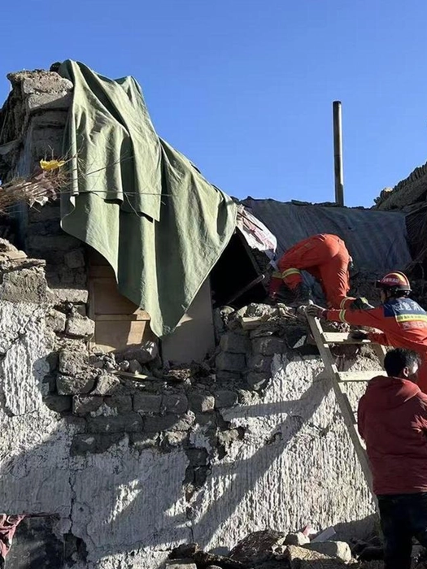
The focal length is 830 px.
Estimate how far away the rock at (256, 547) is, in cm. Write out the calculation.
Edges: (228, 555), (285, 534)
Real size: about 41.5 cm
Apparent size = sqrt((285 - 228)^2 + (555 - 534)^2) = 61 px
Depth = focal length * real size / apparent size = 830 * 41.5 / 61 = 564.7 cm
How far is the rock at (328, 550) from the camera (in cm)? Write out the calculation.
Edges: (304, 544), (352, 560)
Real size: about 33.4 cm
Apparent size = sqrt((352 - 304)^2 + (560 - 544)^2) = 51 px
Depth = focal length * real size / apparent size = 830 * 33.4 / 51 = 543.6 cm
